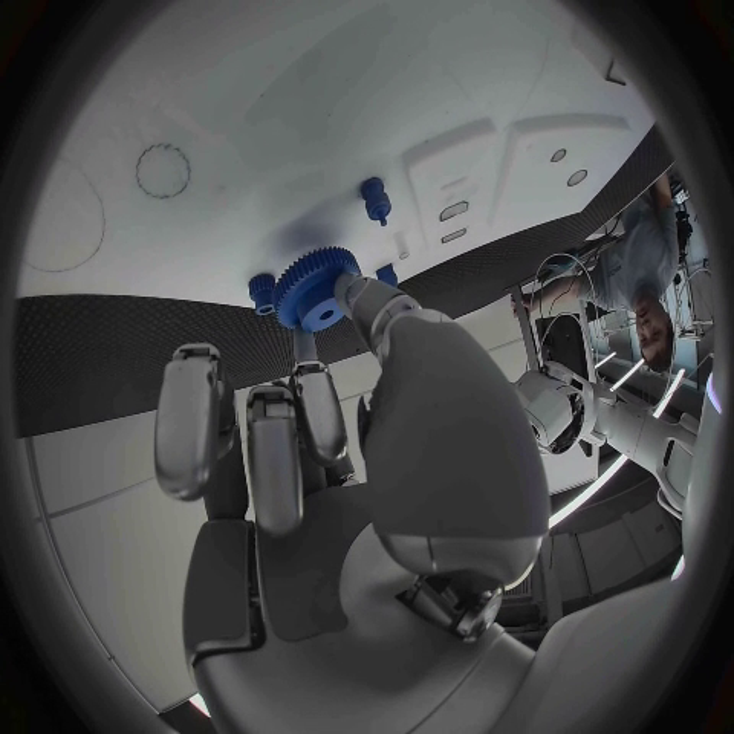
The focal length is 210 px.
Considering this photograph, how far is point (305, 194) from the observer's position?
9.3cm

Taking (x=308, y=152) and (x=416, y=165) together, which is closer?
(x=308, y=152)

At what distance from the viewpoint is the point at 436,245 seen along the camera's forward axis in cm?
19.1

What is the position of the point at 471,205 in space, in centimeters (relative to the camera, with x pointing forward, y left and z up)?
(13.4, -9.0, 10.4)

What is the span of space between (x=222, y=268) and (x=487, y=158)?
7.13 inches

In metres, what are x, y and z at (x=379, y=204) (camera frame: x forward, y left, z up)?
(0.101, -0.011, 0.072)

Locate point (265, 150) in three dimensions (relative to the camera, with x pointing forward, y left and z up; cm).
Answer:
(6.1, 3.9, 7.0)

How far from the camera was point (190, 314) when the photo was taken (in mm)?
154

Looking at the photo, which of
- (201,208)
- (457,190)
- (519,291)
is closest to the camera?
(201,208)

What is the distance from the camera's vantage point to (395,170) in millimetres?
95

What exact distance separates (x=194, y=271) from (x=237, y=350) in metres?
0.233

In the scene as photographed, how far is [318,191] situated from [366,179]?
2.7 cm

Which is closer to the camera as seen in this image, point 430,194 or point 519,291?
point 430,194

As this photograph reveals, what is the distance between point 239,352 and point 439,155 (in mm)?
353

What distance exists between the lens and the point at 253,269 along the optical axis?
0.136 metres

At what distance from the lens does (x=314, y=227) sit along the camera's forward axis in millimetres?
121

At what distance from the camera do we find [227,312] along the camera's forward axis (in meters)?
0.186

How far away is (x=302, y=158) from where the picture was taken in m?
0.072

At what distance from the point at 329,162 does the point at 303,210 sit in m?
0.031

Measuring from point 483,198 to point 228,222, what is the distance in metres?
0.178

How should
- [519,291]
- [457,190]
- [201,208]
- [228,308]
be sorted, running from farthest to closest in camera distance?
[519,291], [228,308], [457,190], [201,208]

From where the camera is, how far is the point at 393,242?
170 mm

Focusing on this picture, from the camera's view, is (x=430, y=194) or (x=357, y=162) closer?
(x=357, y=162)
